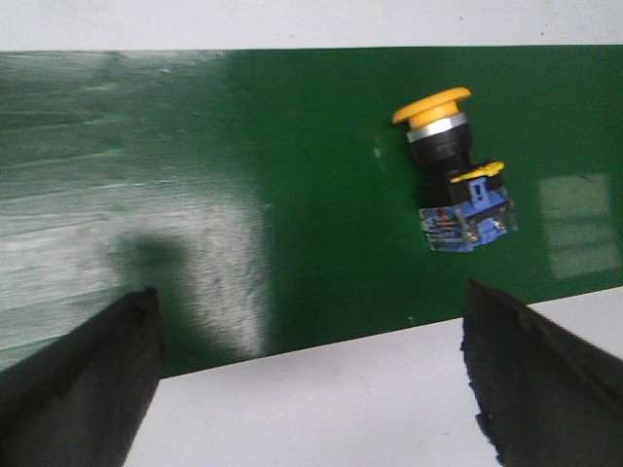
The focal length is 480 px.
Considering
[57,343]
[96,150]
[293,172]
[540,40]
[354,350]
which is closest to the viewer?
[57,343]

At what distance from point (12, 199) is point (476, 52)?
0.24 metres

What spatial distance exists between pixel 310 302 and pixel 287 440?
7.5 centimetres

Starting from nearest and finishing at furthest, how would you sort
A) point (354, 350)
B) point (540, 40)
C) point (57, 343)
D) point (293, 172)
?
point (57, 343) → point (293, 172) → point (354, 350) → point (540, 40)

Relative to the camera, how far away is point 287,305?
234 millimetres

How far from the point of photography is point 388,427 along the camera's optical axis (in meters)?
0.27

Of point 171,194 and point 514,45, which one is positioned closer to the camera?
point 171,194

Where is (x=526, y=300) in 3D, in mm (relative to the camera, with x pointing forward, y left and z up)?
(268, -119, -49)

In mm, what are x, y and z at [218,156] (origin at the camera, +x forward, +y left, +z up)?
(228, 45, 27)

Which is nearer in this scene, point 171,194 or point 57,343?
point 57,343

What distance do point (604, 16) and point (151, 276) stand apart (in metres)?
0.31

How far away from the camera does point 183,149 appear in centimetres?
22.4

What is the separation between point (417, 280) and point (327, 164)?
0.08m

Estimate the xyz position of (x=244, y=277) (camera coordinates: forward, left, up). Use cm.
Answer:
(22.8, 3.2, -3.2)

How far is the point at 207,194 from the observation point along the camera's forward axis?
0.741 ft

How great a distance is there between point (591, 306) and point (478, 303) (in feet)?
1.01

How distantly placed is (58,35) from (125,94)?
42 millimetres

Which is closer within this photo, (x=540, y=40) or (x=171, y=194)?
(x=171, y=194)

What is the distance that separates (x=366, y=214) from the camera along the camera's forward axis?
0.25 metres

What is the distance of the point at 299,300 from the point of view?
0.772 ft

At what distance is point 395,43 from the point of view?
262mm

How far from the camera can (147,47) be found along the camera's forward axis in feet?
0.76

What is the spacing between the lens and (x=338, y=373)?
256 millimetres
